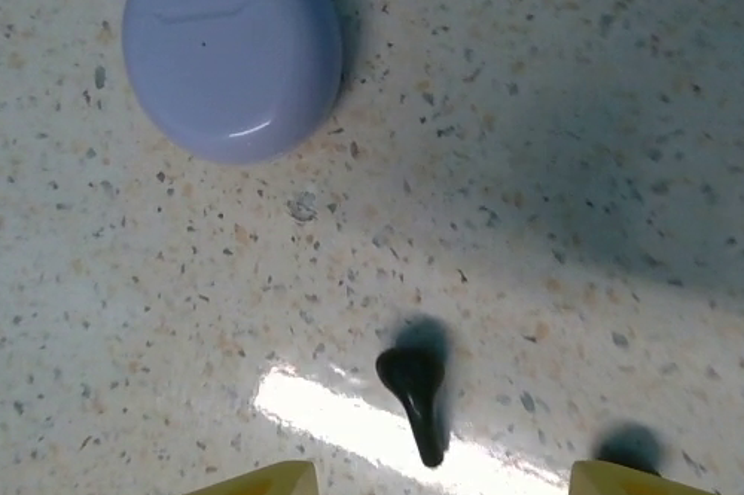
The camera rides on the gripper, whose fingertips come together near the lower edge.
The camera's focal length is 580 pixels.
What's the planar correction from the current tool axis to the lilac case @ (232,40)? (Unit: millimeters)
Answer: 43 millimeters left; 62 millimeters up
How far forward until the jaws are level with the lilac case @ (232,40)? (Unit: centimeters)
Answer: around 5.9 centimeters
